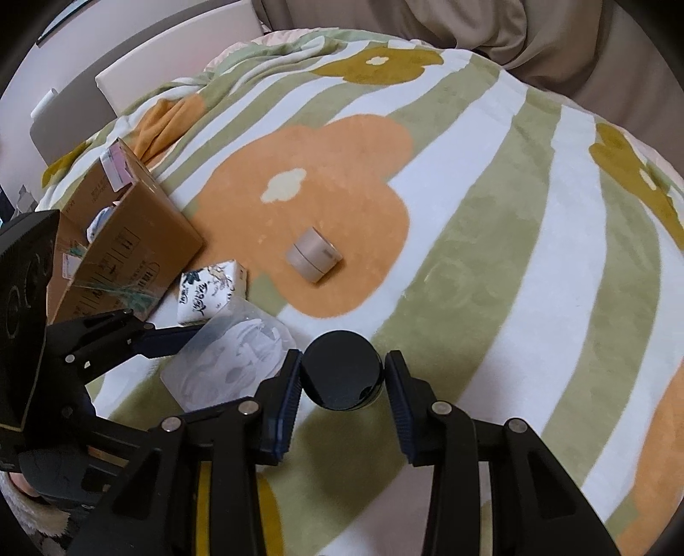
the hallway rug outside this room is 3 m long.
Report the point-to-point distance between the spot at pixel [403, 469] and the black round jar at pixel [344, 370]. Give it in inches.
=> 3.6
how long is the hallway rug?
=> 3 m long
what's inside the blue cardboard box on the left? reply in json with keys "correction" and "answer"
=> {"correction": "the cardboard box on the left is brown, not blue", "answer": "some small packaged items, though it's hard to tell exactly what they are"}
Which is closer to where the photo was taken from, the black round jar at pixel [344, 370] or the spot at pixel [144, 409]?
=> black round jar at pixel [344, 370]
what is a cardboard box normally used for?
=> it's used for packing, storing or shipping things.
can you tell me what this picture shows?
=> a black gripper is holding a round dark object above a bed cover with stripes and big flowers, with a few small items and a cardboard box lying on the left.
Which is farther away in this picture, the spot at pixel [393, 473] or the spot at pixel [415, 289]?
=> spot at pixel [415, 289]
